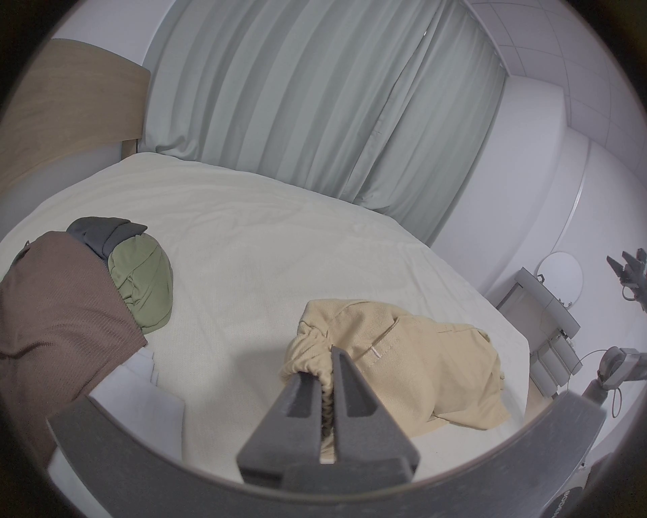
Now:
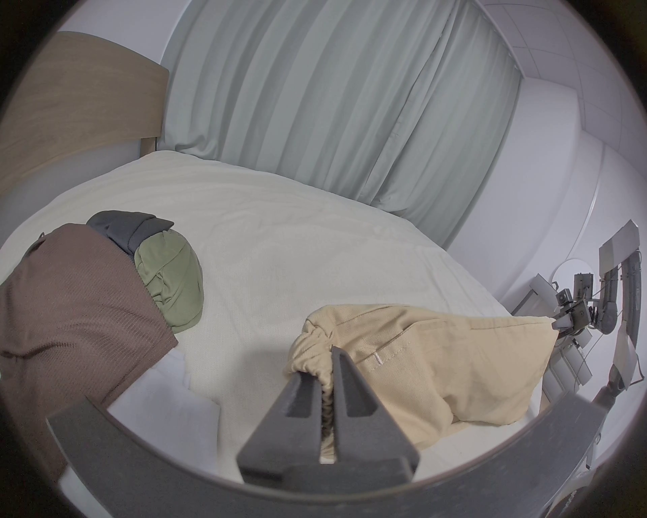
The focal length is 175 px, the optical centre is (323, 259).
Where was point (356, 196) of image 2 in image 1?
[338, 194]
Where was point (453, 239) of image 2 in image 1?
[437, 235]
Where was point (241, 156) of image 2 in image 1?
[222, 156]
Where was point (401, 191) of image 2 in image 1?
[383, 188]
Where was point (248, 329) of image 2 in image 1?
[214, 329]
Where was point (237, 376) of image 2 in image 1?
[201, 374]
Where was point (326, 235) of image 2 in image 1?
[301, 234]
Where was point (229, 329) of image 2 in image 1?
[196, 329]
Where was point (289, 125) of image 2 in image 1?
[270, 125]
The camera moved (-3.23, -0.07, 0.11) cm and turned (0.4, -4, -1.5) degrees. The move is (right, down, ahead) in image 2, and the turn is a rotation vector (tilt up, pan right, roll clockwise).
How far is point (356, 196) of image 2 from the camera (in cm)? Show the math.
Match in image 1: (338, 194)
Lens distortion: small
Corrected for the turn = (338, 194) rotated by (-0.4, 4, 1.5) degrees = (352, 195)
Shift in x = 352 - 356 = -4 px, too small to triangulate
Estimated depth ≈ 125.6 cm
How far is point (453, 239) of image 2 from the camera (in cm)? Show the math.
Match in image 1: (437, 235)
Lens distortion: too large to triangulate
Estimated depth ≈ 174.3 cm
